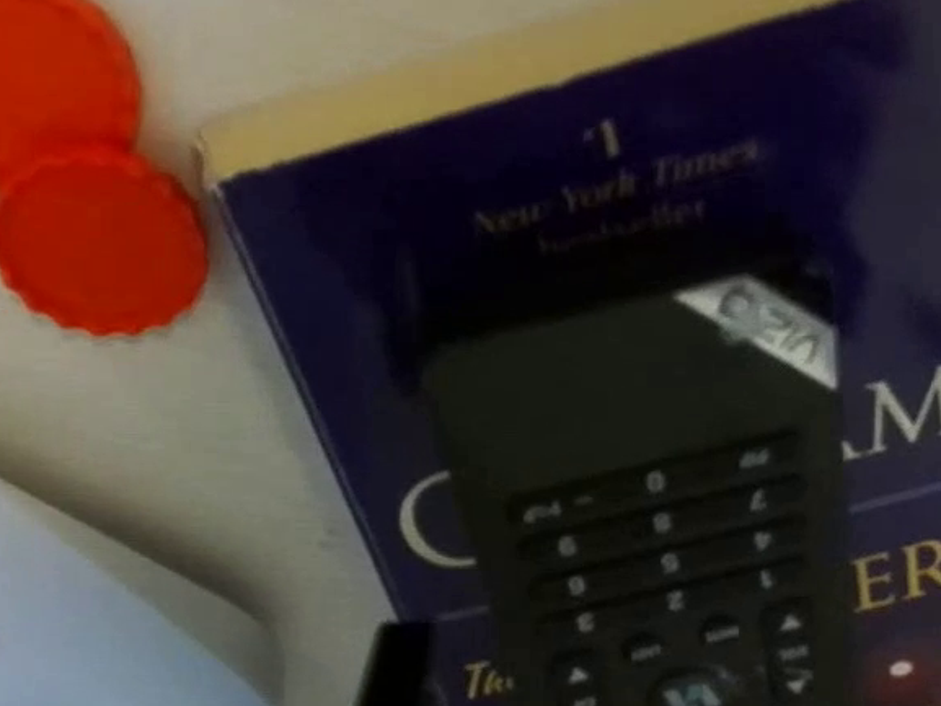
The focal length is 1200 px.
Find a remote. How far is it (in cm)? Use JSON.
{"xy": [635, 429], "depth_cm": 16.1}
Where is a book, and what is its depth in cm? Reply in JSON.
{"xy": [729, 111], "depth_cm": 16.3}
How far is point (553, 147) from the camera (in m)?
0.163
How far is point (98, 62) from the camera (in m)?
0.173
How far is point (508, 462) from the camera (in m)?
0.162
